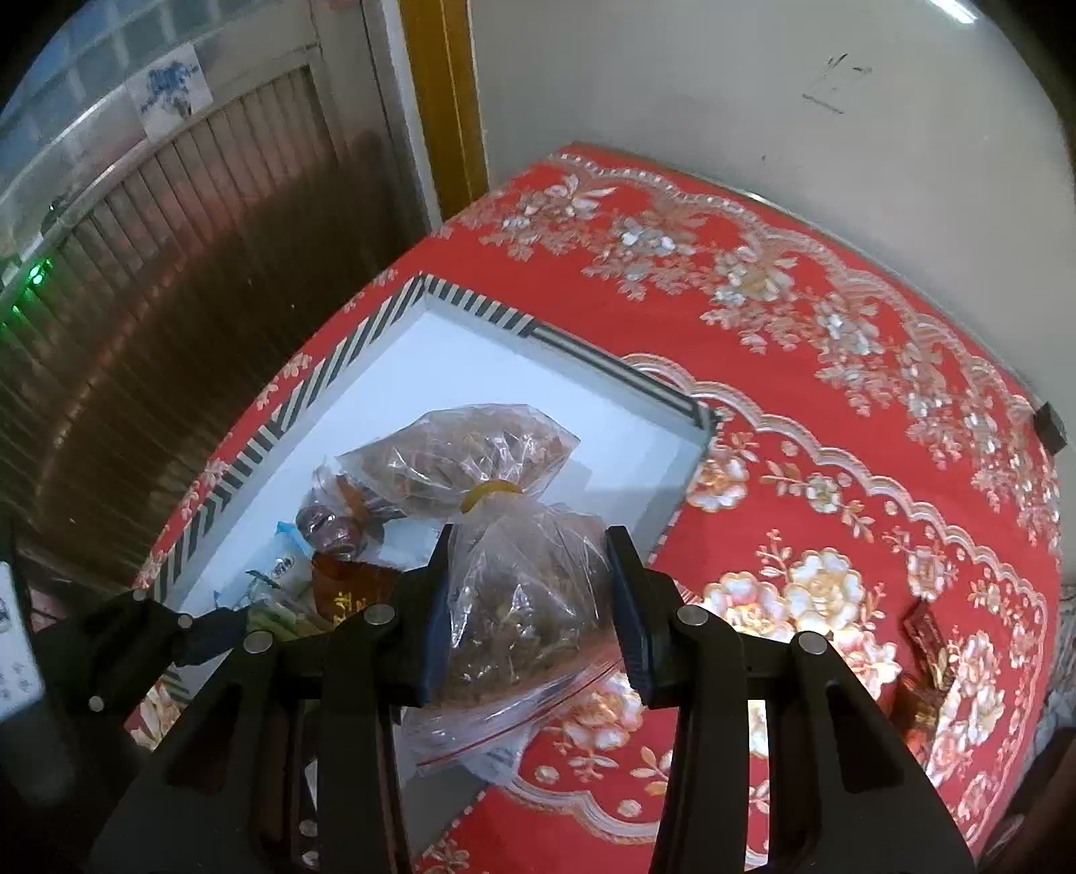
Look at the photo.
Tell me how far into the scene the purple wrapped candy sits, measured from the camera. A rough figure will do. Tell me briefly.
190 mm.
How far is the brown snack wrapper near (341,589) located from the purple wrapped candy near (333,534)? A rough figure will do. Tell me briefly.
That's roughly 33 mm.
